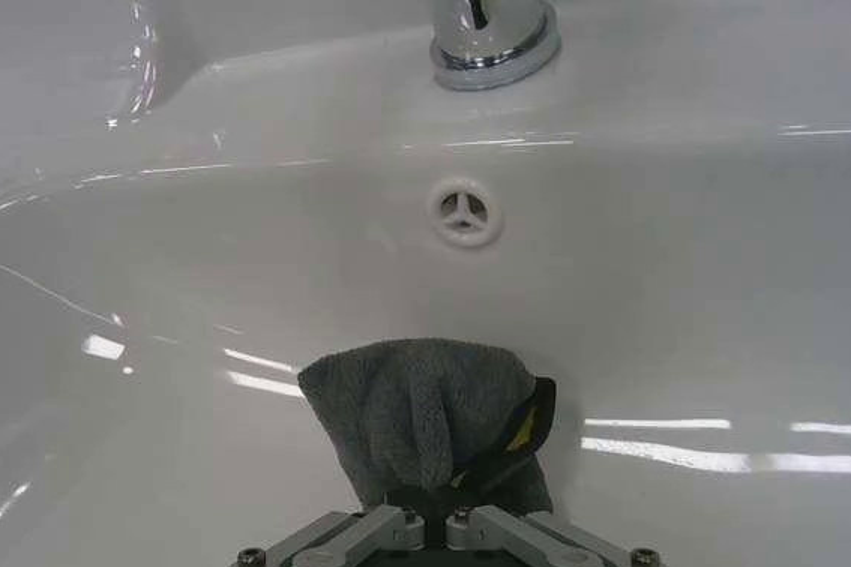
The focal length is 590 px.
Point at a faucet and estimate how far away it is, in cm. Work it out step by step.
Pixel: (494, 32)
Endpoints: (430, 45), (560, 45)
Span in the image = 560 − 430 = 130 px
Actual span ≈ 5.0 cm
Depth = focal length × actual span / span in the image = 590 × 5.0 / 130 = 22.7 cm
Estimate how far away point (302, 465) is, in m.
0.274
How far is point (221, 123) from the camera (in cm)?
27.2
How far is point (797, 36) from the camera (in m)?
0.185
